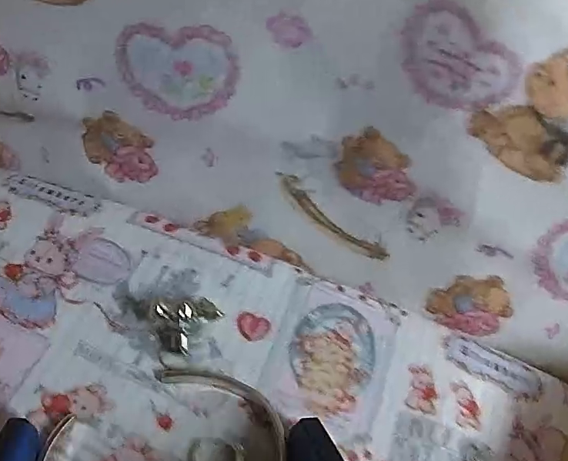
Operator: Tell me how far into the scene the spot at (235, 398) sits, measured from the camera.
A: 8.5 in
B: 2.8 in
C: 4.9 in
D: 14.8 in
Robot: C
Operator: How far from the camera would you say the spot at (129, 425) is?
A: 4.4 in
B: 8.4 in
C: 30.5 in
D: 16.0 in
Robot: A
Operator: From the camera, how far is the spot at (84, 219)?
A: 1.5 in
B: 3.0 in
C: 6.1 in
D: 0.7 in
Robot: C
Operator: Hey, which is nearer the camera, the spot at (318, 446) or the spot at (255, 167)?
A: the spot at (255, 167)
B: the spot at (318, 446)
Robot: B
